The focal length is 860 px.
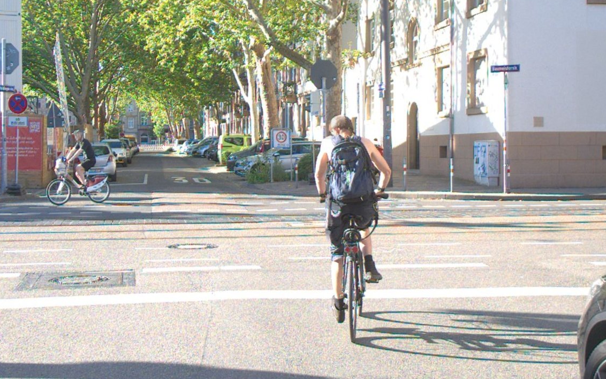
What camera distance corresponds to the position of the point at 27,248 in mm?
13036

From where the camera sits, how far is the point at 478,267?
11161 millimetres

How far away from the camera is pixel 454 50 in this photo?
31236 millimetres

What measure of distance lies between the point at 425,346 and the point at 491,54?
2239 centimetres

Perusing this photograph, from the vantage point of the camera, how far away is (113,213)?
1998 centimetres

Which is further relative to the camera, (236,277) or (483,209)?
(483,209)

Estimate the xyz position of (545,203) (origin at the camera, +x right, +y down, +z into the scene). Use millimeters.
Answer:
(6267, 325, 22737)

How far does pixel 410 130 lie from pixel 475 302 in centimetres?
2829

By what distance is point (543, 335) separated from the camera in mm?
7466

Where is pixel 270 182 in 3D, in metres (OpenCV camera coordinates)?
(-1.16, -0.23, 30.31)

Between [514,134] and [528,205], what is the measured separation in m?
5.18

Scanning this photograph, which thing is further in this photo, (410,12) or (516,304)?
(410,12)

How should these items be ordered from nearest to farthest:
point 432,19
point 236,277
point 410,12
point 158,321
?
point 158,321 < point 236,277 < point 432,19 < point 410,12

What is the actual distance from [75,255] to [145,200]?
1226 centimetres

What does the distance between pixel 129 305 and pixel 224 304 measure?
93 cm

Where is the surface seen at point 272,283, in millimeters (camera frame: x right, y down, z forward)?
(-343, 1010, 9748)

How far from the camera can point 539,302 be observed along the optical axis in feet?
29.3

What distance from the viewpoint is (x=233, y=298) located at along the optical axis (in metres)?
8.73

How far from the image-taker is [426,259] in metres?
11.8

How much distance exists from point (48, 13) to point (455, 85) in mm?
45093

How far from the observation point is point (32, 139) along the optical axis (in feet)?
98.1

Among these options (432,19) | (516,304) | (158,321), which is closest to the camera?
(158,321)

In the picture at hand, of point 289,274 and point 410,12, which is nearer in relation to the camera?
point 289,274
